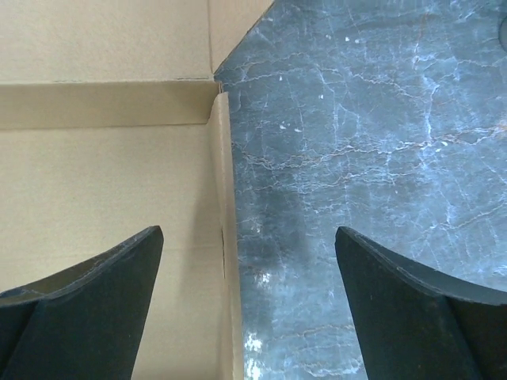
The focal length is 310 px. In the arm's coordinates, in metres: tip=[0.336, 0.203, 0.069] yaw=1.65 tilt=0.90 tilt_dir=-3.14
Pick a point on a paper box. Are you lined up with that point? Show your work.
Paper box: at (115, 134)
Where the gripper would land if it went straight down: (240, 224)
Gap right in the picture ≈ -0.080 m
Gap up in the picture ≈ 0.058 m
Picture right, in the arm's axes = (cos(yaw), sin(yaw)) = (cos(1.65), sin(1.65)) = (-0.079, 0.997)
Picture up, in the arm's axes = (-sin(yaw), cos(yaw)) = (-0.997, -0.079)
Move = gap right × picture right + gap up × picture up = -0.080 × (-0.079, 0.997) + 0.058 × (-0.997, -0.079) = (-0.052, -0.084) m
New position = tip + move = (0.336, 0.203) + (-0.052, -0.084) = (0.284, 0.119) m
Length of the move = √((-0.052)² + (-0.084)²) = 0.099 m
Lined up (within 0.02 m)? 0.099 ≥ 0.02, so no
